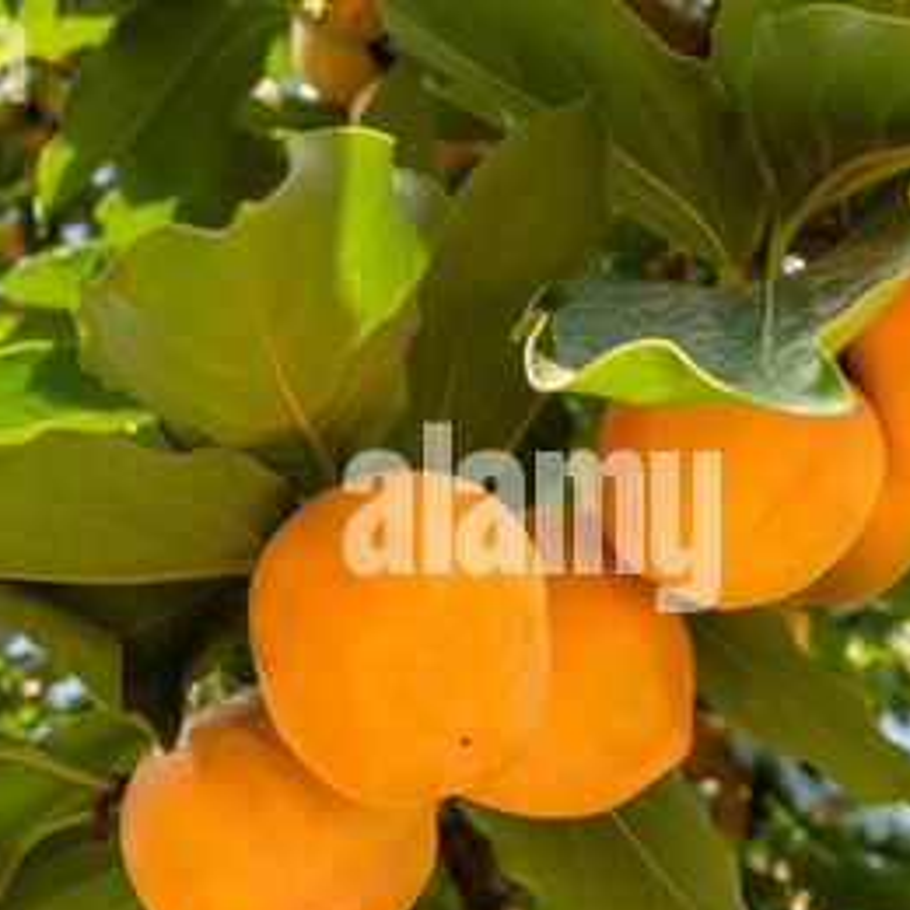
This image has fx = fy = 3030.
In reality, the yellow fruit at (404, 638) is 7 cm wide.
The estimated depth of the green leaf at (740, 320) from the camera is 63 cm.
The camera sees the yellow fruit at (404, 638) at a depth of 62 cm.
